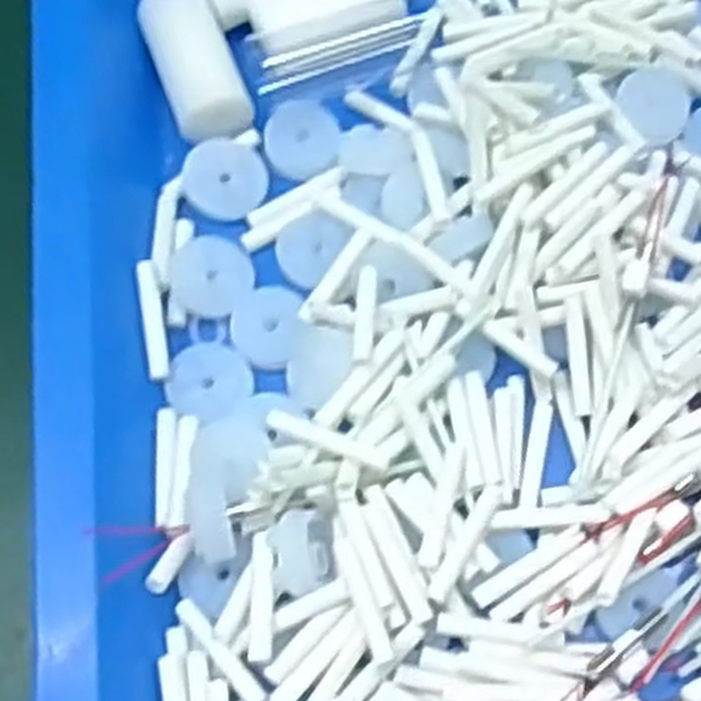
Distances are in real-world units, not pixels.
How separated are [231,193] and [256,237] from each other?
0.01m

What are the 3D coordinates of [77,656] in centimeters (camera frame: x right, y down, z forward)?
(-5.6, 6.4, 21.9)

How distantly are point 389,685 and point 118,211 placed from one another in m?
0.14

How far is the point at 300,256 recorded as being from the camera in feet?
0.91

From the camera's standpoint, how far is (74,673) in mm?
218

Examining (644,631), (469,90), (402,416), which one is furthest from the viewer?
(469,90)

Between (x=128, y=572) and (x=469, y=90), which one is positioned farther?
(x=469, y=90)

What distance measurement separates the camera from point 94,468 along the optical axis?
238 millimetres

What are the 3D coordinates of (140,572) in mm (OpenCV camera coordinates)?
(-47, 51, 238)

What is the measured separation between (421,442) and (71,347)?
0.271ft

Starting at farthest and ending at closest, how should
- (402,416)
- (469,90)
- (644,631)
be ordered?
(469,90) → (402,416) → (644,631)

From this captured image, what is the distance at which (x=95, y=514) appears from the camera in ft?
0.77

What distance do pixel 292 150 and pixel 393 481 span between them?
10.2 cm

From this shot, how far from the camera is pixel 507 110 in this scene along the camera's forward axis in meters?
0.27

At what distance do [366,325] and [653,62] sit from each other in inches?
4.47

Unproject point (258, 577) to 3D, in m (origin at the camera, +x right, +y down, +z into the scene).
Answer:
(-0.020, 0.052, 0.233)

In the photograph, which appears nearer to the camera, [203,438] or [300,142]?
[203,438]

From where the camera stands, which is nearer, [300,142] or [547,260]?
[547,260]

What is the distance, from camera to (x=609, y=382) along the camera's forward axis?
24.8cm

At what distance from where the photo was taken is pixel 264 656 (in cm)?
22.7

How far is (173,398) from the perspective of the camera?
264 millimetres

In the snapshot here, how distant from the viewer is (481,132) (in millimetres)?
269

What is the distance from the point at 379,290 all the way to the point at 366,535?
0.07 metres
